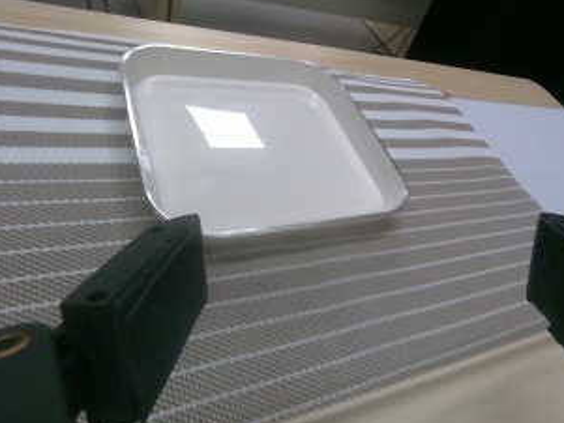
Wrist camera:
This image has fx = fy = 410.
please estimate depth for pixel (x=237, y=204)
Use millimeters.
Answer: 222 mm
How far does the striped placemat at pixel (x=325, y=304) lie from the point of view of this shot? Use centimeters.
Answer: 19.7 cm
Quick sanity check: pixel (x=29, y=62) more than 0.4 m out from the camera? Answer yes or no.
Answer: No
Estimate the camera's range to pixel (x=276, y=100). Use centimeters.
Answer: 29.8 cm
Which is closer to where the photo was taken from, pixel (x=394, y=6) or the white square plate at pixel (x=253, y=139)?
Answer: The white square plate at pixel (x=253, y=139)
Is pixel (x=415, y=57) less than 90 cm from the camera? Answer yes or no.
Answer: No
